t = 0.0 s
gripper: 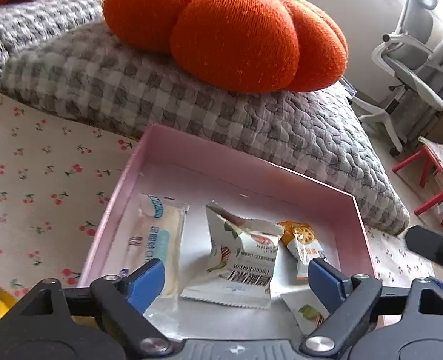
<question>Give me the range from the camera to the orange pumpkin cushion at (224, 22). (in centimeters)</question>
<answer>Approximately 24.8 cm</answer>
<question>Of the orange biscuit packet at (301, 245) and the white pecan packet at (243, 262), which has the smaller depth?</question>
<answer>The white pecan packet</answer>
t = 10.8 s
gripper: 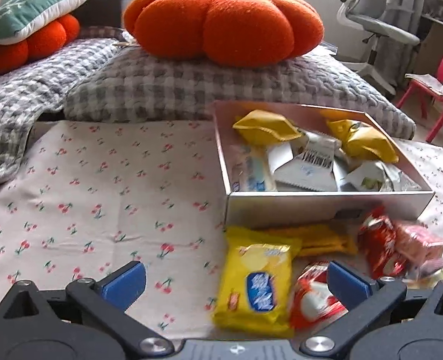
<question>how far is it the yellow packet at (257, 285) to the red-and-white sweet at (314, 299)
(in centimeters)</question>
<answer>Approximately 4.5 cm</answer>
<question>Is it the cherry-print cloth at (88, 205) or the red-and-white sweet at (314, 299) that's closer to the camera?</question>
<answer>The red-and-white sweet</answer>
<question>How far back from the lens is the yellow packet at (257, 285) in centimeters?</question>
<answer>Approximately 20.1 cm</answer>
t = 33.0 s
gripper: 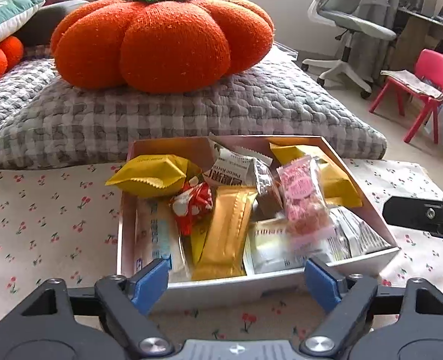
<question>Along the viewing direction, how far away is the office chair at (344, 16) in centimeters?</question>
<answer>Approximately 137.1 cm</answer>
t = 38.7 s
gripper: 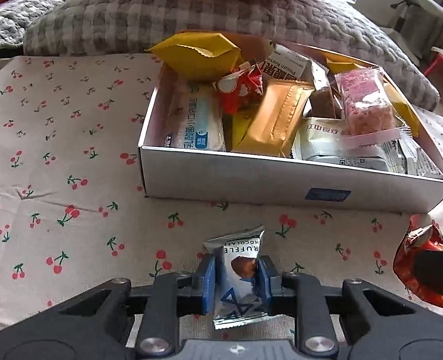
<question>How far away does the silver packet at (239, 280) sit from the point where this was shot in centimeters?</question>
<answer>Approximately 13.1 cm</answer>
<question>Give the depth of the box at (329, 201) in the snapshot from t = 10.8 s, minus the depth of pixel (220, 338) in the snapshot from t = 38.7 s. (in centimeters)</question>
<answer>11.2 cm</answer>
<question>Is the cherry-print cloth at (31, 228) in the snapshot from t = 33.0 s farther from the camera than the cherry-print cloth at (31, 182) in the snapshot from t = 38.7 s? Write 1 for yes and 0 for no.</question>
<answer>1</answer>
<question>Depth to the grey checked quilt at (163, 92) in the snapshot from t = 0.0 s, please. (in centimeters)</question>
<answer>Approximately 30.6 cm</answer>
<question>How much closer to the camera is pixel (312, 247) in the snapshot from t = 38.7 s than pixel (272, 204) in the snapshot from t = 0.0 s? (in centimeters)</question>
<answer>14.2 cm</answer>
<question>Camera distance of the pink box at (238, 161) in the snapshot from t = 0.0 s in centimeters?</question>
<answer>Approximately 30.3 cm</answer>
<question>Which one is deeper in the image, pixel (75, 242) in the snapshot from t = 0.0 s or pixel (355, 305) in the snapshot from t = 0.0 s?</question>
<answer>Pixel (75, 242) in the snapshot from t = 0.0 s</answer>
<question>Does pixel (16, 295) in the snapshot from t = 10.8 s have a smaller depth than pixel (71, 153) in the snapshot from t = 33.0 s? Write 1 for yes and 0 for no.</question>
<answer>1</answer>
